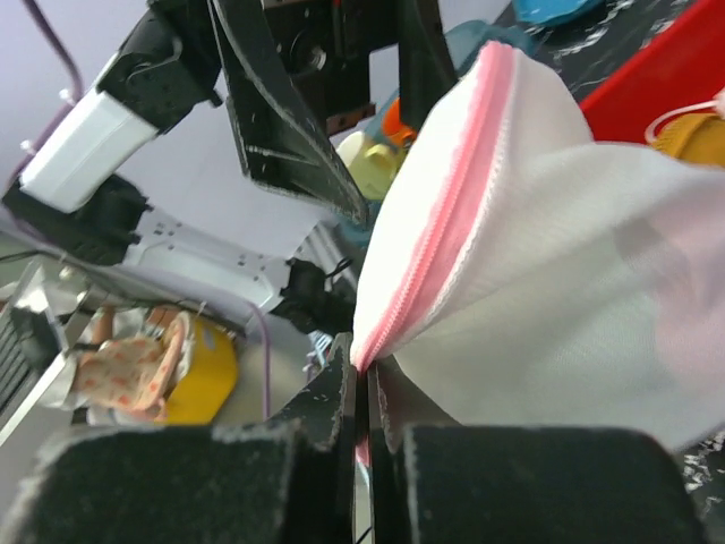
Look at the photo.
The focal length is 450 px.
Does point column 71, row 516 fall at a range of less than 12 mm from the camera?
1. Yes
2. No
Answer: 2. No
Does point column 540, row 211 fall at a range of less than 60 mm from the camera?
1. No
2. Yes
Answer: 1. No
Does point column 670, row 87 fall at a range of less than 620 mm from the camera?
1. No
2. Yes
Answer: 2. Yes
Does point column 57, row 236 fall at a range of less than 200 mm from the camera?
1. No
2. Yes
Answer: 1. No
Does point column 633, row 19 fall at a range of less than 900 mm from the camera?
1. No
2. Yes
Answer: 2. Yes
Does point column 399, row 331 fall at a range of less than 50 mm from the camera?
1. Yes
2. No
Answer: 2. No
